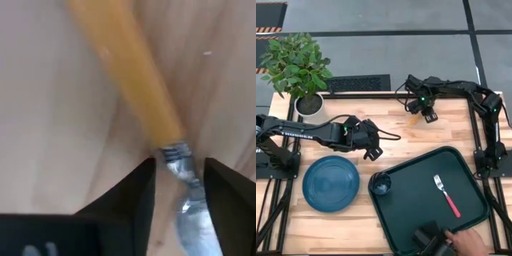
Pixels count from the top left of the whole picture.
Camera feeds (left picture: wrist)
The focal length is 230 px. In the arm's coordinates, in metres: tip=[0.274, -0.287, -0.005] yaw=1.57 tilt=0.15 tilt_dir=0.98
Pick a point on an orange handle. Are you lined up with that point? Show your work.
Orange handle: at (129, 71)
Spot straight below the gripper: (178, 168)
Error right in the picture ≈ -0.021 m
Error up in the picture ≈ 0.047 m
Picture right, in the arm's axes = (cos(yaw), sin(yaw)) = (cos(1.57), sin(1.57)) = (0.001, 1.000)
Picture up, in the arm's axes = (-sin(yaw), cos(yaw)) = (-1.000, 0.001)
Move = error right × picture right + error up × picture up = -0.021 × (0.001, 1.000) + 0.047 × (-1.000, 0.001) = (-0.047, -0.021) m
New position = tip + move = (0.274, -0.287) + (-0.047, -0.021) = (0.227, -0.308) m
Distance to move = √((-0.047)² + (-0.021)²) = 0.051 m
Lined up (within 0.02 m)? 0.051 ≥ 0.02, so no
